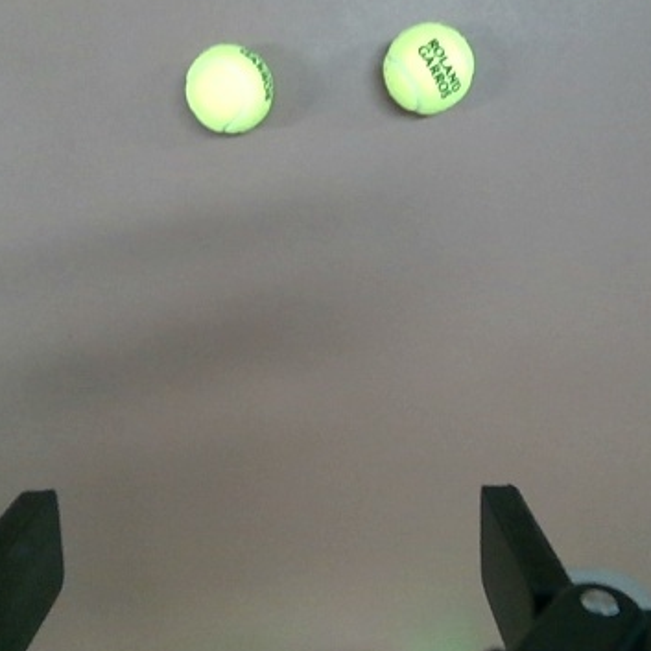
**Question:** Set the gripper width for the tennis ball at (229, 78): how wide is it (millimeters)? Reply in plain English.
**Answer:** The tennis ball at (229, 78) has a width of 64mm.

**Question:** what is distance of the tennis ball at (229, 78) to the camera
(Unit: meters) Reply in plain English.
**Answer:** In camera coordinates, the tennis ball at (229, 78) has a depth of 0.530m.

